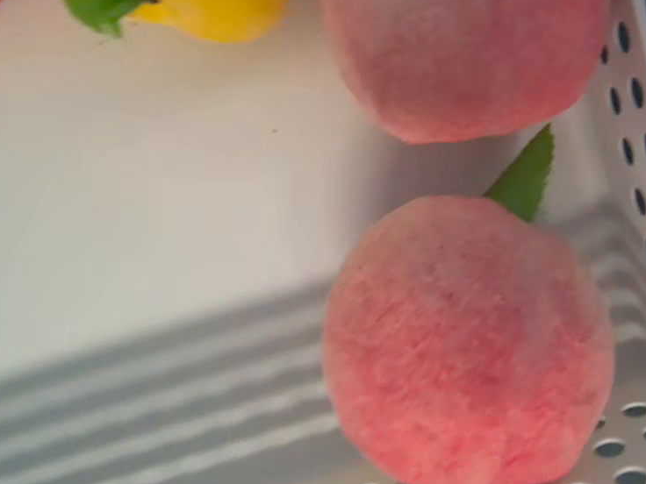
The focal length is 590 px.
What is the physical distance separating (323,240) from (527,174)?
7.1 cm

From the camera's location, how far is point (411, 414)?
13.5cm

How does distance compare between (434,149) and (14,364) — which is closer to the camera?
(434,149)

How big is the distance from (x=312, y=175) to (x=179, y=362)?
0.245 ft

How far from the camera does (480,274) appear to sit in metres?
0.136

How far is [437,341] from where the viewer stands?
0.133 m

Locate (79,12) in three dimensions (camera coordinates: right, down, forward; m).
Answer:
(-0.063, -0.057, 0.165)

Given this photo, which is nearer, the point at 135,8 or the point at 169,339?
the point at 135,8

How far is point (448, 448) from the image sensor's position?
135 millimetres

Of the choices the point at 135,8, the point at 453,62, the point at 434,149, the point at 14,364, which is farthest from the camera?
the point at 14,364

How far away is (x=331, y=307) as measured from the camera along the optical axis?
15.3 cm

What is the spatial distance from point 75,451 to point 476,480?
0.143 meters

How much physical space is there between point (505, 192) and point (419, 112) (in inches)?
2.09

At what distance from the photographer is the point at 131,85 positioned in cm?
20.6

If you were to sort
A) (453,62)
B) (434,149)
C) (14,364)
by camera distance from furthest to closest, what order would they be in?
(14,364) → (434,149) → (453,62)

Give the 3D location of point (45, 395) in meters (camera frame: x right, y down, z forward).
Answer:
(-0.092, 0.048, 0.216)

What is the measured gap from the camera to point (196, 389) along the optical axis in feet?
0.690

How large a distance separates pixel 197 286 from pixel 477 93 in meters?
0.114

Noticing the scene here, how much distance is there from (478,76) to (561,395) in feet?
0.245

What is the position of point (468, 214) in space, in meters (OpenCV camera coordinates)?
(0.038, -0.007, 0.146)

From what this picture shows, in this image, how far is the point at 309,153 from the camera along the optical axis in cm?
20.1

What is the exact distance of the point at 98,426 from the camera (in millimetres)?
215
